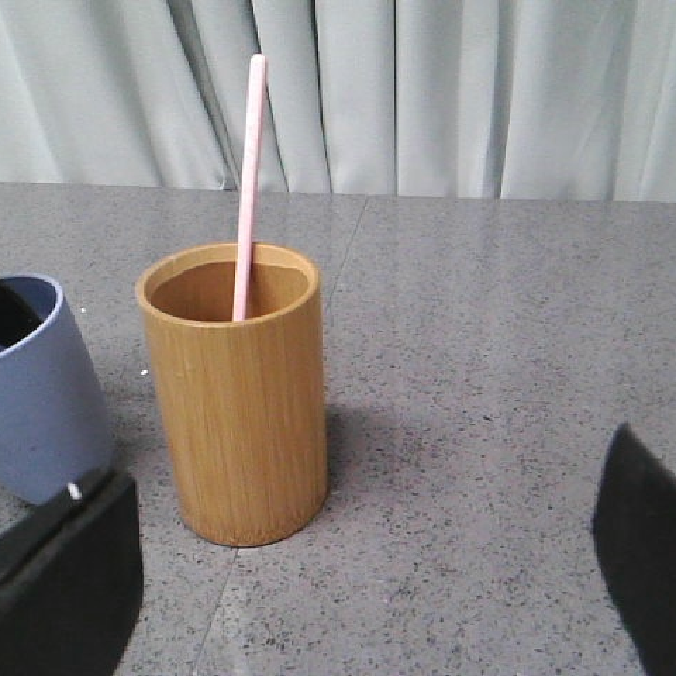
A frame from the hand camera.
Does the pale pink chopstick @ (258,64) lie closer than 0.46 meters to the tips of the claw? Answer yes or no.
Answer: yes
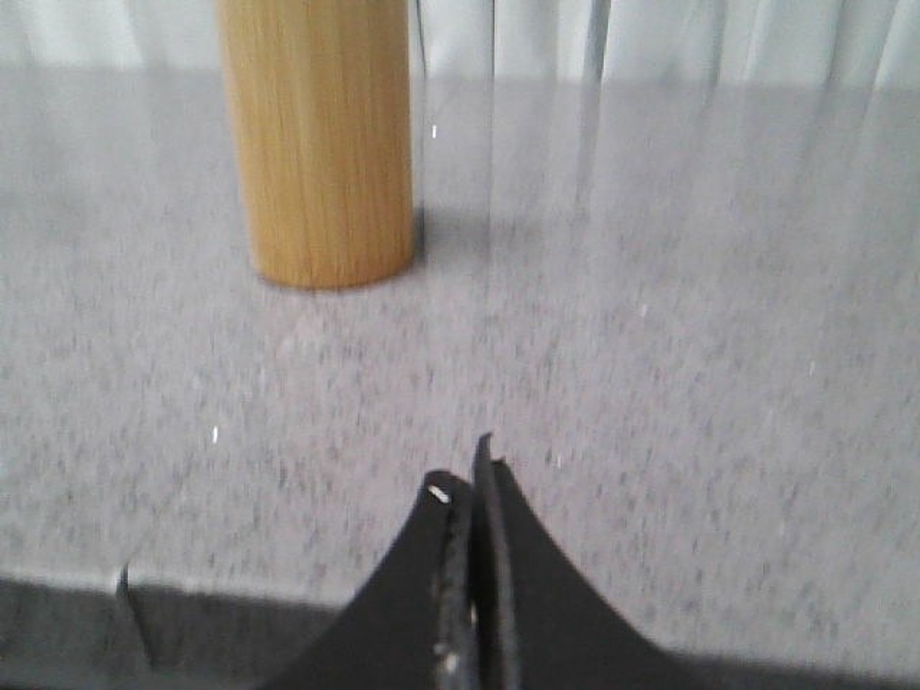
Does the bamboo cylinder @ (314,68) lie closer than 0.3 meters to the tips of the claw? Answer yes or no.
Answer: yes
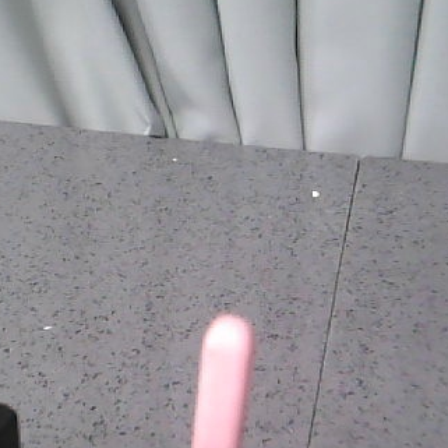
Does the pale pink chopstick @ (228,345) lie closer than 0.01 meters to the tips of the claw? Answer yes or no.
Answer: no
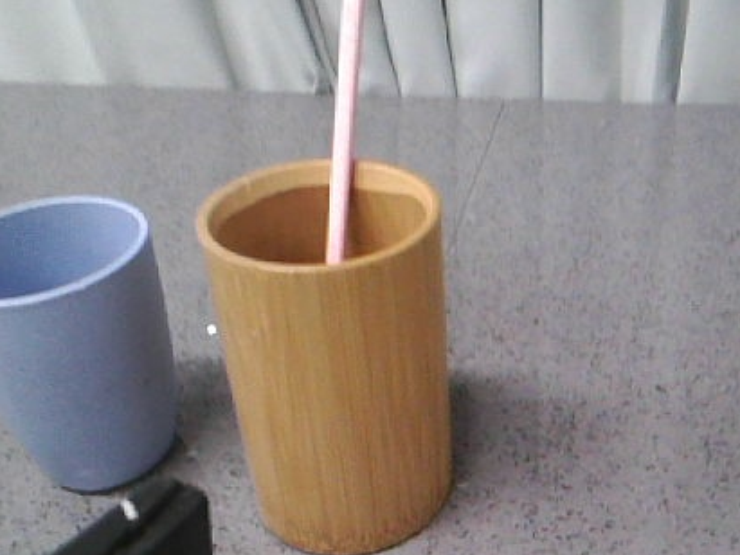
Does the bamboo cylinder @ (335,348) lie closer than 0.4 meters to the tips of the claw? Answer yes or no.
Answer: yes
